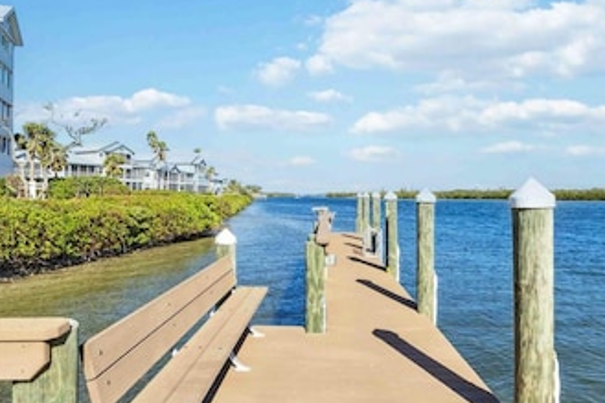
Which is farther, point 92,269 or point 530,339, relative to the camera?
point 92,269

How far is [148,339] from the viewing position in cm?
397

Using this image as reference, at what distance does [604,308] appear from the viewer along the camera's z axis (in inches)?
513

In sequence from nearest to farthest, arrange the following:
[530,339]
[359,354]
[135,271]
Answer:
[530,339] → [359,354] → [135,271]

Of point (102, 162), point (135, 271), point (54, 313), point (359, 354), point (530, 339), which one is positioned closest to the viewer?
point (530, 339)

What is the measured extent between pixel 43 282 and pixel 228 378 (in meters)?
9.92

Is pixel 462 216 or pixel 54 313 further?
pixel 462 216

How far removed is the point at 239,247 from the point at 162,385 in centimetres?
2154

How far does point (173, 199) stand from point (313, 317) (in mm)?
21234

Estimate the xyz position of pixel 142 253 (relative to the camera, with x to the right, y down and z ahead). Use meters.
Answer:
(-6.03, 1.94, 21.05)

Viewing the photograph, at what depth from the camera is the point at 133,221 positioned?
67.5 ft

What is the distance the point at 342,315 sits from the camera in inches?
347

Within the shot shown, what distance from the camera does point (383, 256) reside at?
18.3 m

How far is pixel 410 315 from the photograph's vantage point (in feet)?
29.0

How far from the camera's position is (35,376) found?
2.32 m

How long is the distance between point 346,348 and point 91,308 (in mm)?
6338

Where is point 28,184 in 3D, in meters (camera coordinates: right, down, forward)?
(-18.72, -1.13, 37.98)

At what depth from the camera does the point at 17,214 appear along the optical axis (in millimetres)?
14453

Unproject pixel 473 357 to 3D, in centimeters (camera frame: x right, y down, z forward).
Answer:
(261, 239, 865)

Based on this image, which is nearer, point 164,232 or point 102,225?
point 102,225

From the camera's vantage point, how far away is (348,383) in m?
5.63

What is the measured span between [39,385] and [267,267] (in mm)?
16503

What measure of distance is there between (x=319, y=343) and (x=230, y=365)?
4.89 feet
